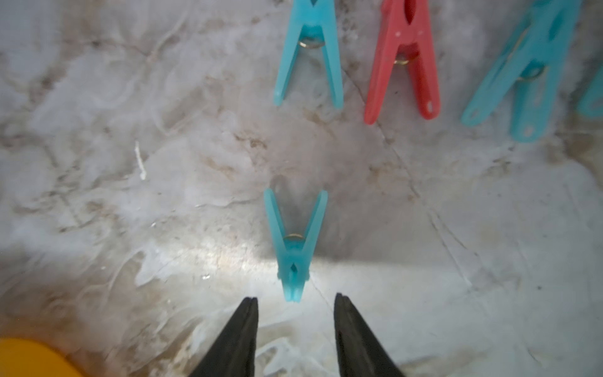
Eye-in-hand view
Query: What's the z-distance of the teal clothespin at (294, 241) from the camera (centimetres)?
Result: about 10.9 centimetres
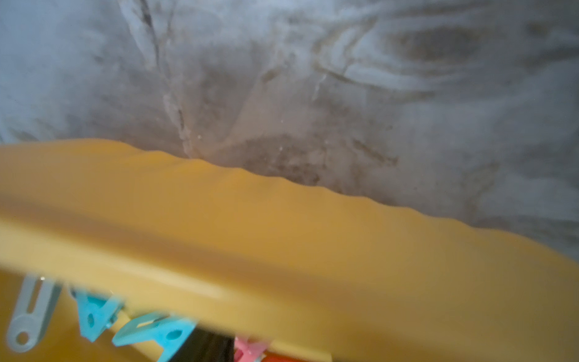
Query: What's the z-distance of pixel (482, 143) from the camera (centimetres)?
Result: about 7.6 centimetres
